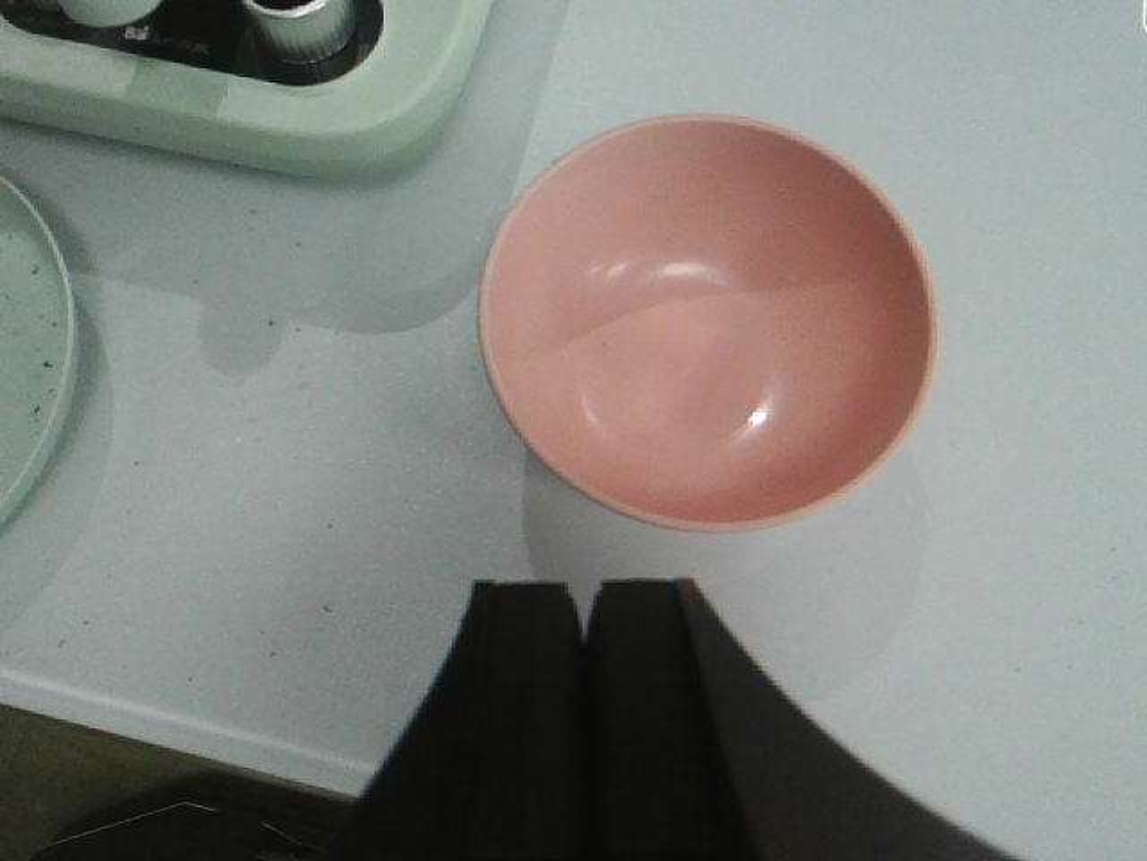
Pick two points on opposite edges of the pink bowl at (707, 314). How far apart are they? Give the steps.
True size ≈ 13.1 cm
Opposite edges: (481, 323), (934, 323)
Size in pixels = 934 - 481 = 453 px
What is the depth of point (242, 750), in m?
0.280
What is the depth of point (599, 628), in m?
0.102
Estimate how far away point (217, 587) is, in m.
0.294
